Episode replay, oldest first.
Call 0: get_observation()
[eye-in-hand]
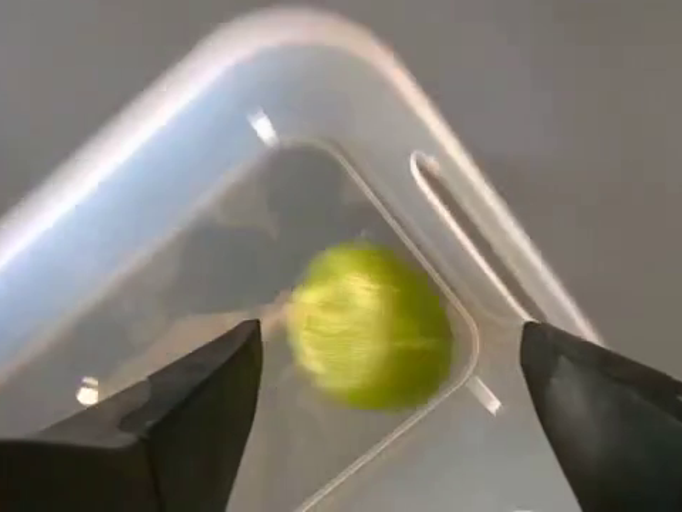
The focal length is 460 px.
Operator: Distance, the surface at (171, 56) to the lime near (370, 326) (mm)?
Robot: 123
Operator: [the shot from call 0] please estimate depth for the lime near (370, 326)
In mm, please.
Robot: 145
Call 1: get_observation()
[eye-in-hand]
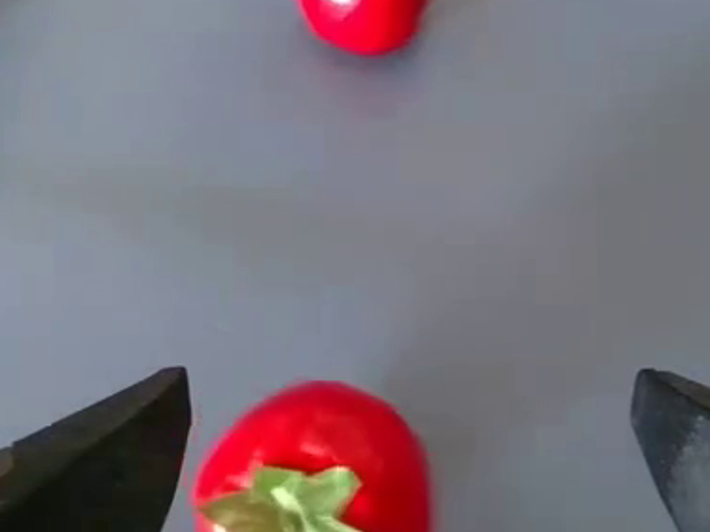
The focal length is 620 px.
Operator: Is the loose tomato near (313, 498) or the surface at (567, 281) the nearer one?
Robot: loose tomato near (313, 498)
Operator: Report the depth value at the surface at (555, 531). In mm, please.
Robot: 208
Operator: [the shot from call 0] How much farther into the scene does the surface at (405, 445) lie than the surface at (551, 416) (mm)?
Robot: 114
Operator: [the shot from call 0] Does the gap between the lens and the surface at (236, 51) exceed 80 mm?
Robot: Yes.
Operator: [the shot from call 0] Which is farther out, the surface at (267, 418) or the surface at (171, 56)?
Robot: surface at (267, 418)
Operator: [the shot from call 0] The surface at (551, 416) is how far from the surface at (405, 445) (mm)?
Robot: 126
